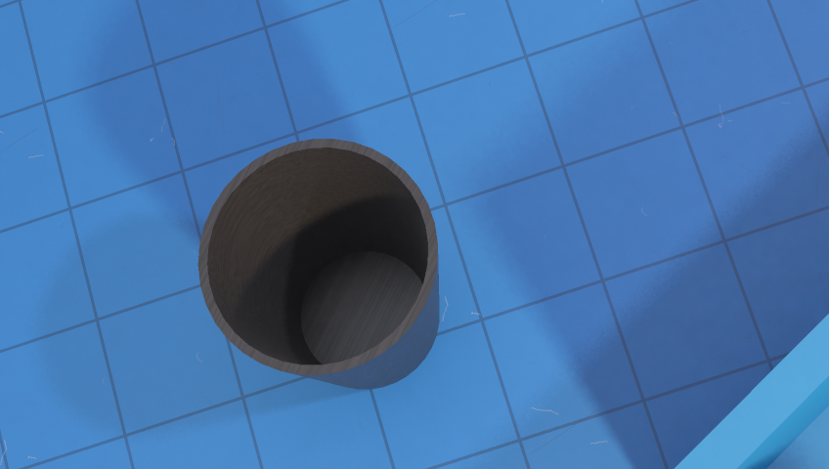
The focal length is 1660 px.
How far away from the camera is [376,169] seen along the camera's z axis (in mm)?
529

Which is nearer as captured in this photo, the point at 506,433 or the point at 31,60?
the point at 506,433

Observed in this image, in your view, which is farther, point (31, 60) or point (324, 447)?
point (31, 60)

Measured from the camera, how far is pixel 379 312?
599 millimetres

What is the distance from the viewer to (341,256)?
1.989 feet

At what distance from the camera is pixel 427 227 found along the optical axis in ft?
1.69

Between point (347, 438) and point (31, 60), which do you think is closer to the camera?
point (347, 438)

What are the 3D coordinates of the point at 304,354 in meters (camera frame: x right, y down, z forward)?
(-0.039, 0.042, 0.585)

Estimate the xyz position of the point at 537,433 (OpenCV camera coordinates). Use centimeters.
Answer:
(4.3, 7.0, 58.3)

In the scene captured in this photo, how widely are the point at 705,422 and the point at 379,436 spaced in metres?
0.11

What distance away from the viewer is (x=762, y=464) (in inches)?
20.78

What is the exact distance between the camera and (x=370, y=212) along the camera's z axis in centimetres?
57.0

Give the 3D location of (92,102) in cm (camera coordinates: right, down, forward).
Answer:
(-12.5, -5.1, 64.2)

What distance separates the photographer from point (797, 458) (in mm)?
565

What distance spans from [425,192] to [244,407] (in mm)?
103

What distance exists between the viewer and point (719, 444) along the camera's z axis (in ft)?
1.49

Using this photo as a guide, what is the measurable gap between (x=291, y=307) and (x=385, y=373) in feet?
0.18

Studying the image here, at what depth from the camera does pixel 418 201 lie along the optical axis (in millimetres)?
517

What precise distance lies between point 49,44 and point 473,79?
0.17 m

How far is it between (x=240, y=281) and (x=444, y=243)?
0.09 m

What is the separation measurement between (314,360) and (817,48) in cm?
21.5
